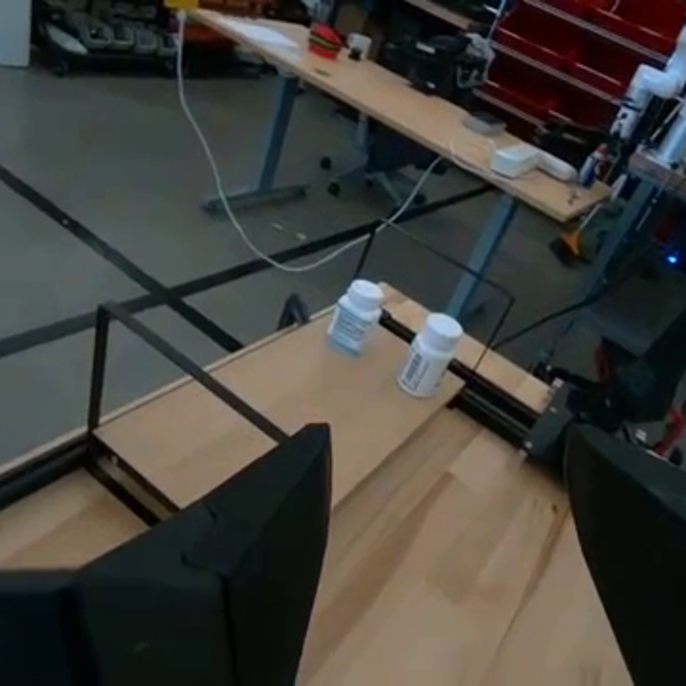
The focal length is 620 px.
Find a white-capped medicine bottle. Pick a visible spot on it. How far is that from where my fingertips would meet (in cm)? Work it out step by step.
Where the fingertips would meet: at (455, 456), depth ≈ 11.0 cm
White-capped medicine bottle: at (435, 343), depth ≈ 70.1 cm
Forward = object depth - fingertip depth = 70.1 - 11.0 = 59.1 cm
Right of the fingertips ≈ 3.2 cm
Down from the fingertips ≈ -2.4 cm
Straight-line distance = √(forward² + right² + down²) = √(59.1² + 3.2² + (-2.4)²) = 59.2 cm
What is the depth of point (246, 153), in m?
3.669
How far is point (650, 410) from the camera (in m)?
0.694
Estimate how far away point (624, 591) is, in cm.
8.5
